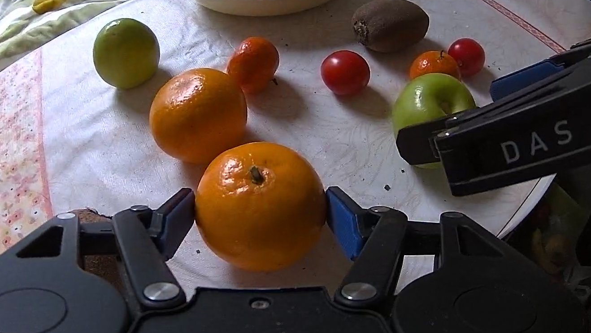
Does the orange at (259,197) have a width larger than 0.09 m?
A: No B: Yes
A
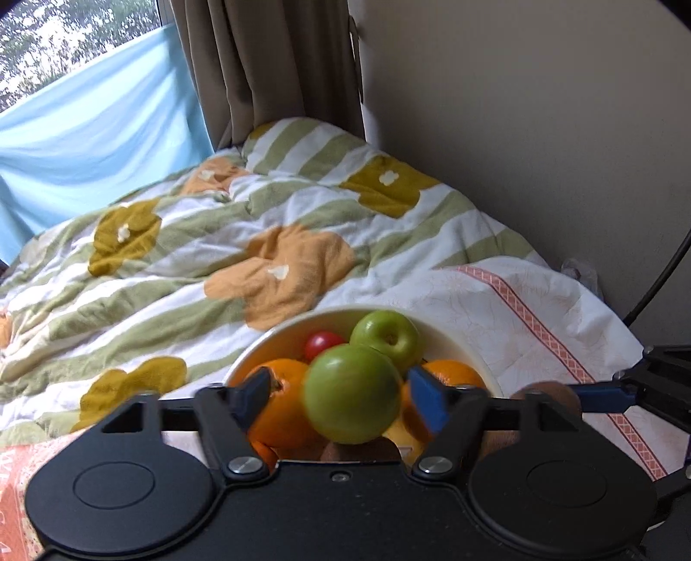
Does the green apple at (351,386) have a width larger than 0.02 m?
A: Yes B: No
A
